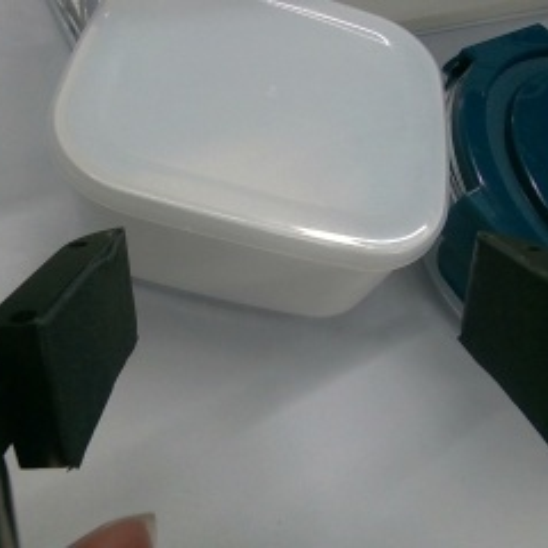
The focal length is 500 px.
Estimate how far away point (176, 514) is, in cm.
15.4
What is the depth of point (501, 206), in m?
0.158
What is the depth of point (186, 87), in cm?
15.5
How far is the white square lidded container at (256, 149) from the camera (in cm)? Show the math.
Actual span ≈ 11.9 cm
Edges: (62, 158), (446, 158)
Span in the image = 446 - 62 = 384 px
Distance from the camera = focal length * actual span / span in the image = 500 * 11.9 / 384 = 15.5 cm
